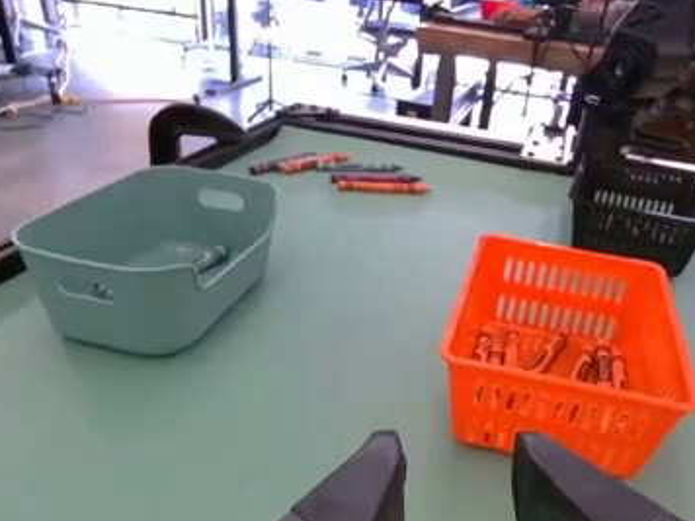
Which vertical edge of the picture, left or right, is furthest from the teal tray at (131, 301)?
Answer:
Right.
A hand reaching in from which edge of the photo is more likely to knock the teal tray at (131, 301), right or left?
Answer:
Left.
